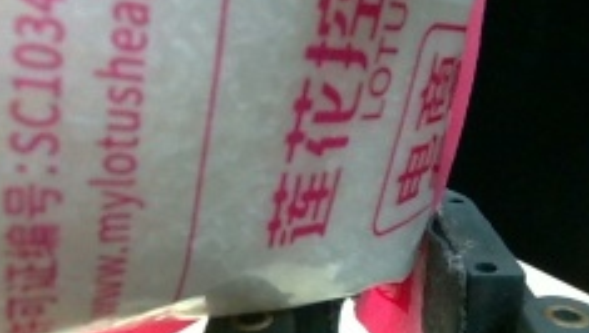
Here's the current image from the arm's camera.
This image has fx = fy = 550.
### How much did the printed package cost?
Can't tell from the photo.

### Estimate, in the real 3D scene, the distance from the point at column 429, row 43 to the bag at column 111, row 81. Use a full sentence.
Taking depth into account, the point at column 429, row 43 and the bag at column 111, row 81 are 37 millimeters apart.

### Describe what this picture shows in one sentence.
A whitish plastic package with pink Chinese characters and a partly visible web address is seen up close beside dark gripper parts, with a black background at the upper right.

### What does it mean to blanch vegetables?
Boil them briefly, then cool them quickly.

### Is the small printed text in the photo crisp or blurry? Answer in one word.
Blurry

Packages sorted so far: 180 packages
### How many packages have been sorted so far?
180 packages

